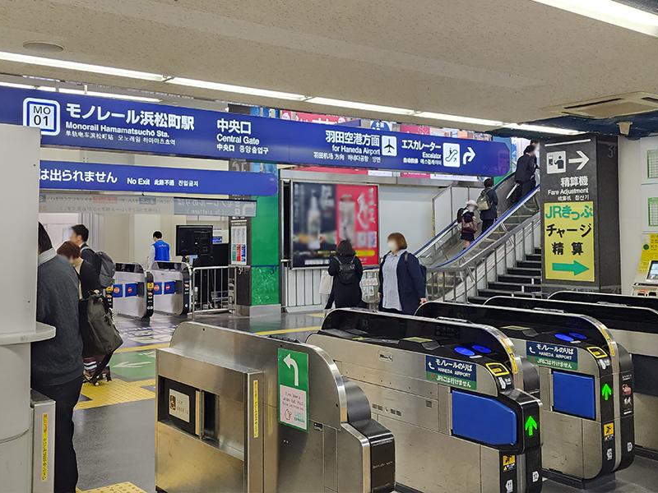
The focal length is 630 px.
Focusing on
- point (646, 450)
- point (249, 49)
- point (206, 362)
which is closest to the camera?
point (206, 362)

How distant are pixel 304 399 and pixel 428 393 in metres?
1.09

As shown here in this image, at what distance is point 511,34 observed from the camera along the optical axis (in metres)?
3.40

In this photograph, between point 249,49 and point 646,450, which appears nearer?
point 249,49

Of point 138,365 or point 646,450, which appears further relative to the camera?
point 138,365

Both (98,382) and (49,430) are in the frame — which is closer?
(49,430)

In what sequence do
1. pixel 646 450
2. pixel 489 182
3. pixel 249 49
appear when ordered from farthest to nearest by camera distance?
pixel 489 182
pixel 646 450
pixel 249 49

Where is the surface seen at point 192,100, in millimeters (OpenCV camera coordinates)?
(-2995, -3192, 13691)

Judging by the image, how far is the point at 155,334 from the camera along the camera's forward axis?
910cm

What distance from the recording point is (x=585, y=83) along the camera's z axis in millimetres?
4537

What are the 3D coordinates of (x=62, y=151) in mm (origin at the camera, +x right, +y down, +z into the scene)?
(-6753, -2410, 15814)

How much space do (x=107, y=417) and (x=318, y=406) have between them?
3000mm

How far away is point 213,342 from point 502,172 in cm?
527

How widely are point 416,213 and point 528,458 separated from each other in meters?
12.0

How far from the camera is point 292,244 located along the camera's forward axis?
1232cm

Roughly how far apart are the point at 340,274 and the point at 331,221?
6171 millimetres

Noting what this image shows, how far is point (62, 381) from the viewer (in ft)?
9.85

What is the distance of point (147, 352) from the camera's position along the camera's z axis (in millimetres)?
7563

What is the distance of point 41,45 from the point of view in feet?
11.7

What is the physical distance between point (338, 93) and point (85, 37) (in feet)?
6.57

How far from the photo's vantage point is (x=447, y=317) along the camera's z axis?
4.43m

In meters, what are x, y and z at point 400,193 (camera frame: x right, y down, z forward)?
(1.68, -1.24, 14.75)

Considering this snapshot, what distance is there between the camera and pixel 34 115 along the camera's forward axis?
451 cm
